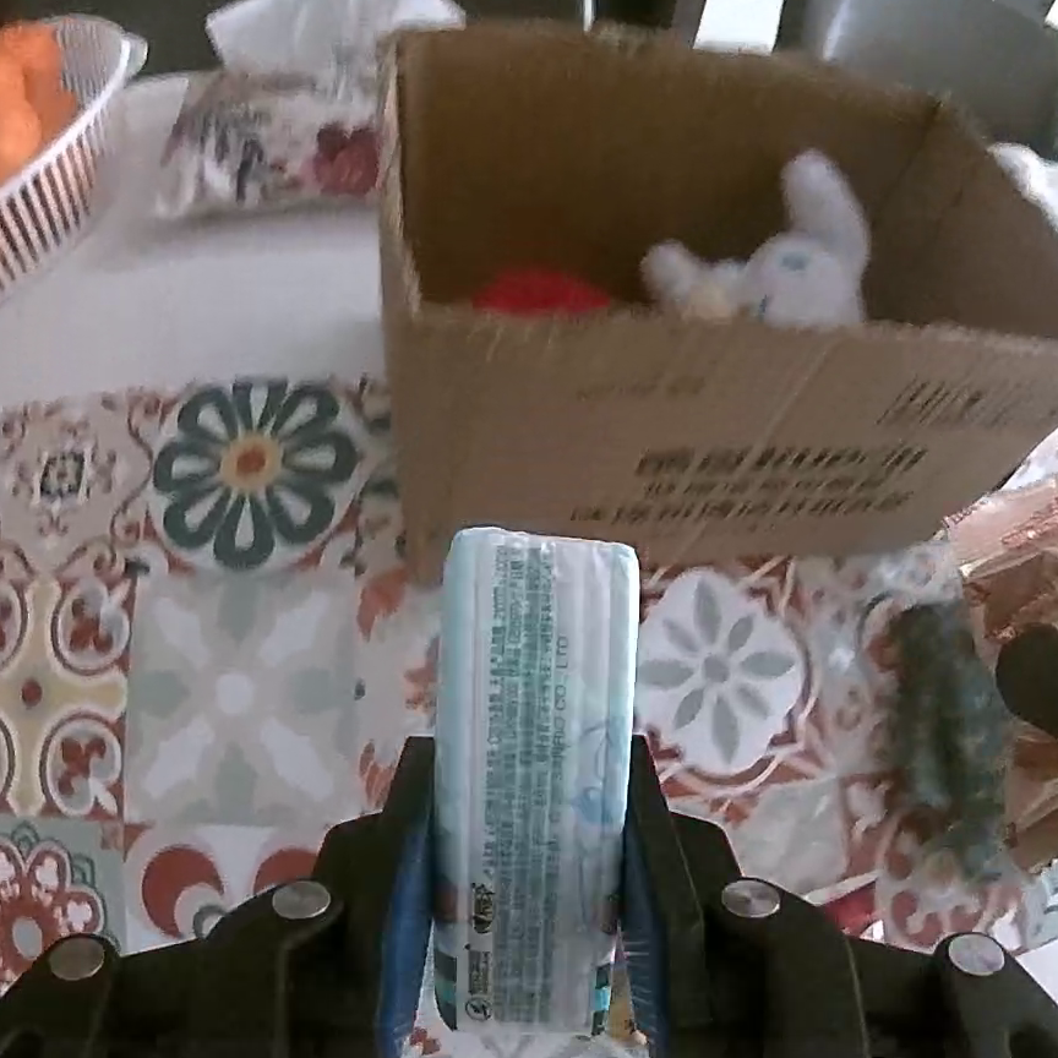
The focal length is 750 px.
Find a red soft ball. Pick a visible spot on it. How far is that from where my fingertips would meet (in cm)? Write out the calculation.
Where the fingertips would meet: at (521, 765), depth ≈ 13.1 cm
Red soft ball: at (521, 292), depth ≈ 26.0 cm
Forward = object depth - fingertip depth = 26.0 - 13.1 = 12.9 cm
Right of the fingertips ≈ 0.0 cm
Down from the fingertips ≈ -13.5 cm
Total distance = sqrt(forward^2 + right^2 + down^2) = sqrt(12.9^2 + 0.0^2 + (-13.5)^2) = 18.7 cm
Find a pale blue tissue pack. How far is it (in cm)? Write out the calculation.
Position in the image: (541, 617)
Edges: (435, 775), (626, 786)
Span in pixels = sqrt((626 - 435)^2 + (786 - 775)^2) = 191 px
Physical span ≈ 2.4 cm
Depth = focal length * physical span / span in pixels = 750 * 2.4 / 191 = 9.4 cm
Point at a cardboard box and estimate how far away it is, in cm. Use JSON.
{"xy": [637, 424], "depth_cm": 19.5}
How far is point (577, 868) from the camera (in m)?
0.091
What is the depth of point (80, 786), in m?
0.248
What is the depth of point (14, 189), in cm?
27.3
